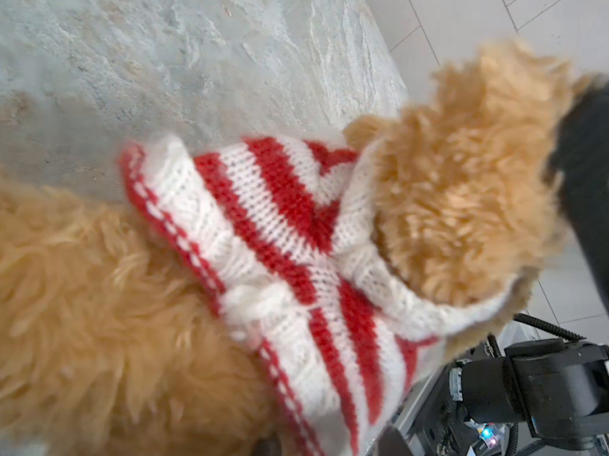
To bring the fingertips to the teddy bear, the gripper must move 2.8 cm to the left, 3.0 cm up and 1.2 cm forward.
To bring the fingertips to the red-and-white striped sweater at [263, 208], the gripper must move 1.5 cm to the left, 5.2 cm up and 2.4 cm forward.
